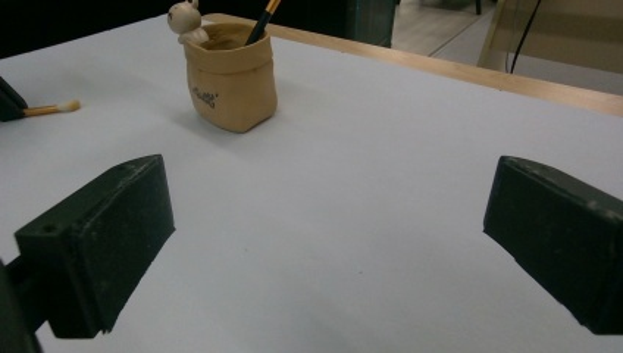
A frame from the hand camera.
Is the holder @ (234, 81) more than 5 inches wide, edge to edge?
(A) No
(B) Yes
A
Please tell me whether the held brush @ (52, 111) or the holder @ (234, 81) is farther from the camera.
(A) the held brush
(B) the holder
A
